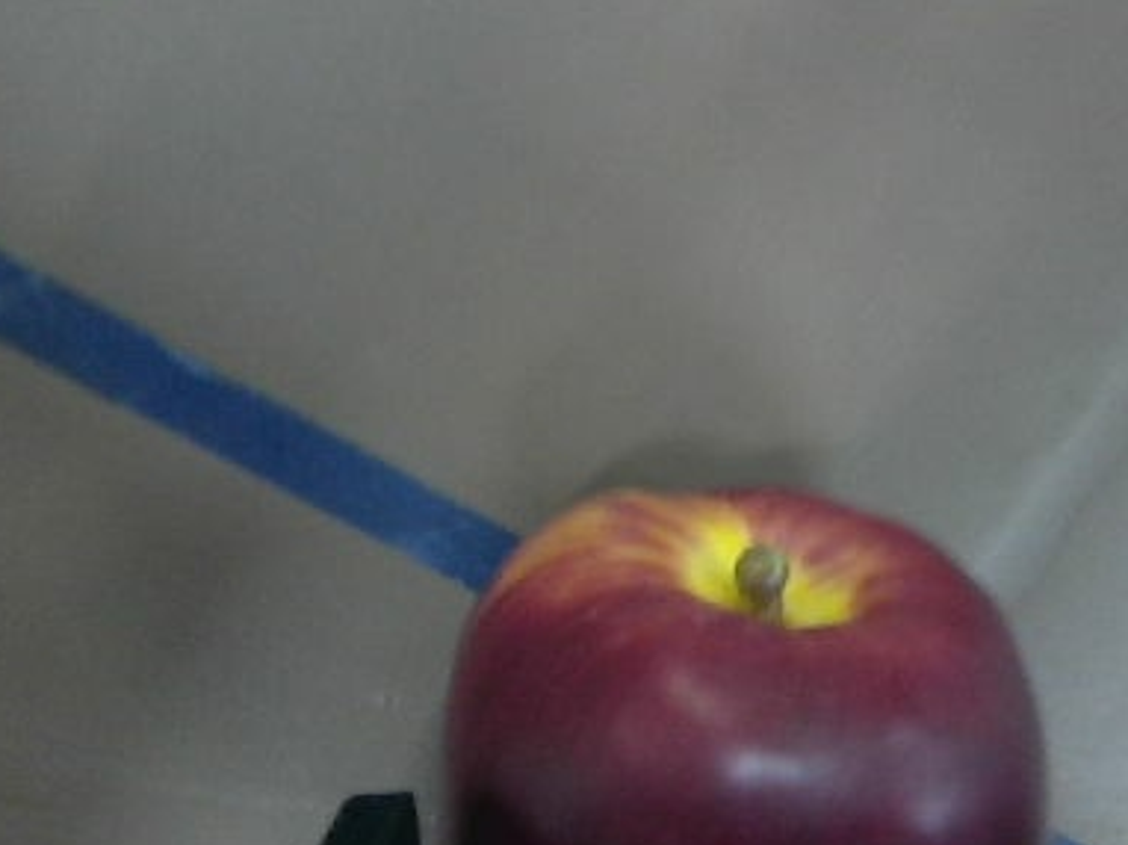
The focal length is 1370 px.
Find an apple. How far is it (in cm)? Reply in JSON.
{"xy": [745, 740], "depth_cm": 17.0}
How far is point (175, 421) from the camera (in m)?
0.203
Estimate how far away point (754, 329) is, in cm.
21.7
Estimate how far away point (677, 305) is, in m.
0.214
